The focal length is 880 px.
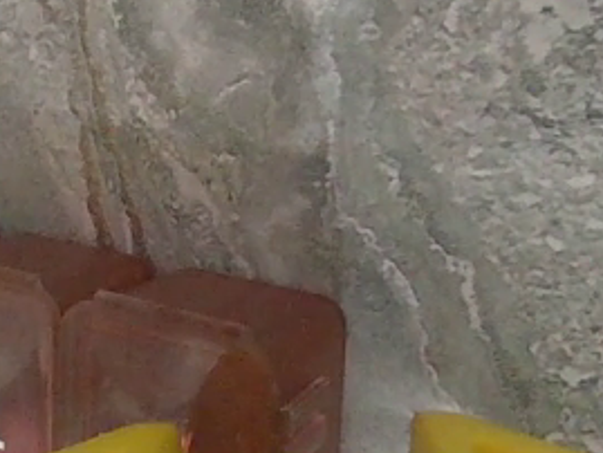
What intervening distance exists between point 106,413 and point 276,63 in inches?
1.81

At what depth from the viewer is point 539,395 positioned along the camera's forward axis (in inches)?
4.03

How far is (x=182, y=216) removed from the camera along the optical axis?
0.120 meters

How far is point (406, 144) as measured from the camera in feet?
0.339

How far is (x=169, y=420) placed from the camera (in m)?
0.097

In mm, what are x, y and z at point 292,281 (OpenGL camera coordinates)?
(-1, -7, -114)

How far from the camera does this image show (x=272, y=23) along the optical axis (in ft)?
0.353

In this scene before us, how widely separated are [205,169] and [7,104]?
36 mm

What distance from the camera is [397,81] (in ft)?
0.335

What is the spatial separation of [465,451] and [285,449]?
0.068ft

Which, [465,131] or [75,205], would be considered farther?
[75,205]

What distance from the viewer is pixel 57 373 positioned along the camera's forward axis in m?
0.103

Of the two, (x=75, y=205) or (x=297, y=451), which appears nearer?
(x=297, y=451)

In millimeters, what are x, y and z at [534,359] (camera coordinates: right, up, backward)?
(26, -15, -102)

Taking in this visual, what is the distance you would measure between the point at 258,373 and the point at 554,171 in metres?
0.039

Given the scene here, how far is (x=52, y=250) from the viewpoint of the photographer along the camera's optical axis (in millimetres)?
121

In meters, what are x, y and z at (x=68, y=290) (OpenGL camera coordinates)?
(-0.028, -0.007, -0.106)

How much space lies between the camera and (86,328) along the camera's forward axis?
100mm

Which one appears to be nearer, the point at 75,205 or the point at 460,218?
the point at 460,218

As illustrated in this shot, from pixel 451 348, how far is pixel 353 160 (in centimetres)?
2.5

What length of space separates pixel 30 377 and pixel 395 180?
4.9 cm
